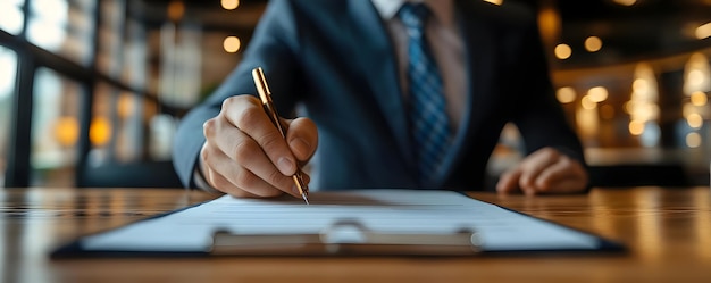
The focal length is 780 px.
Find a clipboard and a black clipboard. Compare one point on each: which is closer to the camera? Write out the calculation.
Clipboard: at (340, 230), depth ≈ 38.2 cm
Black clipboard: at (335, 249), depth ≈ 34.5 cm
Depths: 34.5 < 38.2
Closer: black clipboard
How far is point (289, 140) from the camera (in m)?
0.531
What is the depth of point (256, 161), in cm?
53.1
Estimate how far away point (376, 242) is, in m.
0.345
